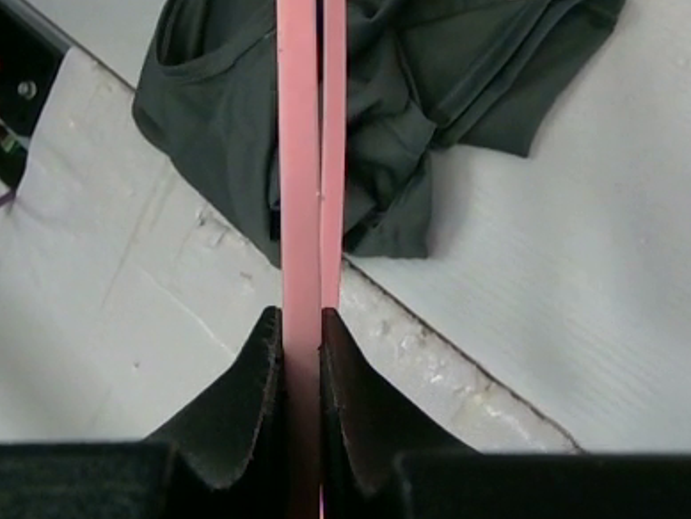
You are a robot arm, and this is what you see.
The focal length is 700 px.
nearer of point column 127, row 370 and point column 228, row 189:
Point column 228, row 189
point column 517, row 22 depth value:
0.333 m
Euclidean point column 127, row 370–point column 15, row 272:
0.132 m
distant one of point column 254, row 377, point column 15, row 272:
Point column 15, row 272
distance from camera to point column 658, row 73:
0.317 m
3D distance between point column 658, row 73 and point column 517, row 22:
0.068 m
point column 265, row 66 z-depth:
0.341 m
